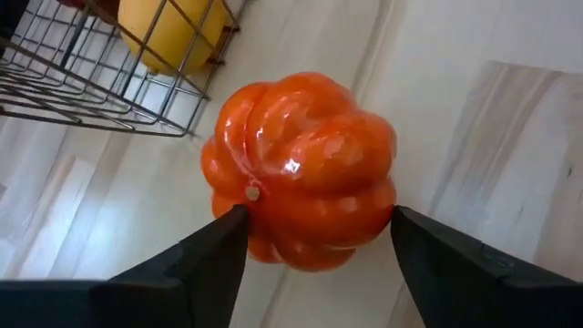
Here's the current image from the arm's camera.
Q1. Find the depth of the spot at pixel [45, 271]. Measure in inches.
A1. Around 8in.

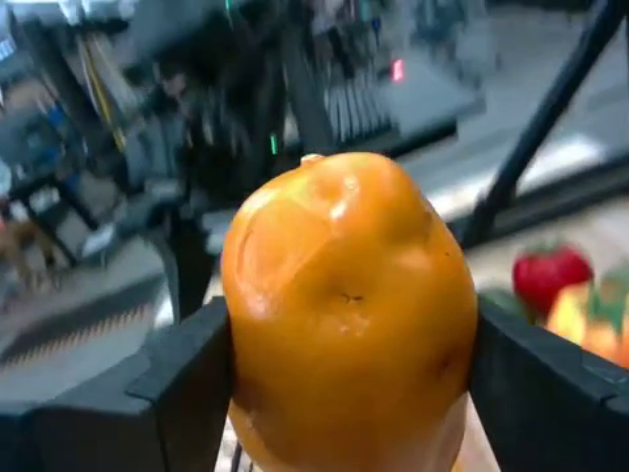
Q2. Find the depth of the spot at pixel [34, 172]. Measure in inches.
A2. Around 143in.

